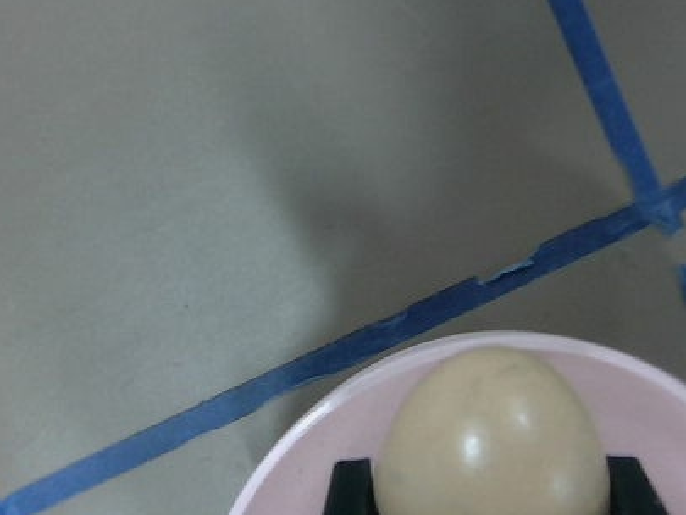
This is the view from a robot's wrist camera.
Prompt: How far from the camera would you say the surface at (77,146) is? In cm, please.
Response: I'd say 24.7 cm.

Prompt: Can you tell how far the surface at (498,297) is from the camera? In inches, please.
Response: About 9.8 in from the camera.

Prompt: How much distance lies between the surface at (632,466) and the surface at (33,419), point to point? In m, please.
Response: About 0.191 m, straight-line.

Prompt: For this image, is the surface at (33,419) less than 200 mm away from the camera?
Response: No.

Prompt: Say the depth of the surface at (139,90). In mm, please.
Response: Roughly 244 mm.

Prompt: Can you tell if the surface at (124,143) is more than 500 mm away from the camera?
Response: No.

